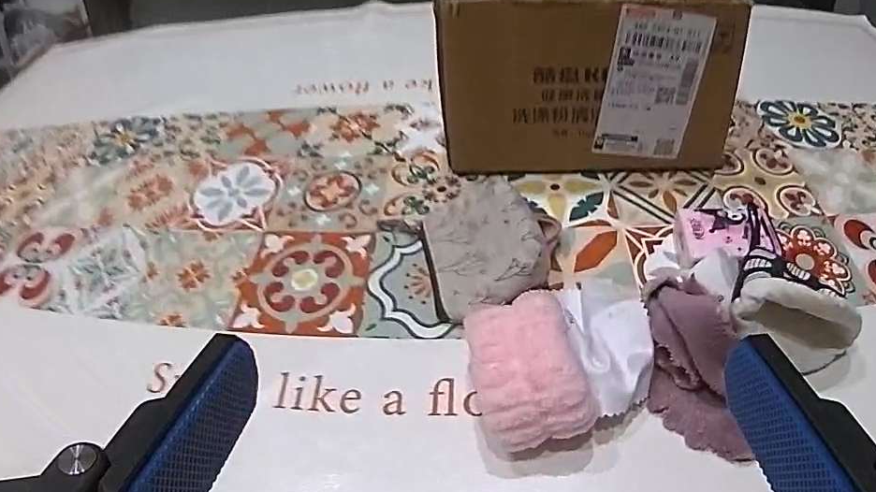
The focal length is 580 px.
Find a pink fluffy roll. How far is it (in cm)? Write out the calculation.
Pixel: (531, 382)
Endpoints: (475, 387), (575, 356)
Size in the image = sqrt((575 - 475)**2 + (387 - 356)**2) = 105 px
Real size ~ 5.0 cm
Distance from the camera = focal length * real size / size in the image = 580 * 5.0 / 105 = 27.6 cm
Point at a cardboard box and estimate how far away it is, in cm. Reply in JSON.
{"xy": [525, 22], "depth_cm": 38.8}
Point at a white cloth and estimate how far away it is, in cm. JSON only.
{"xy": [608, 331], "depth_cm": 30.5}
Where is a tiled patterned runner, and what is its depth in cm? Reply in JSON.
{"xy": [208, 221], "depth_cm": 43.0}
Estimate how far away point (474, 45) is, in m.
0.397
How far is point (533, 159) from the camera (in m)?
0.458
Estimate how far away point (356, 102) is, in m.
0.576
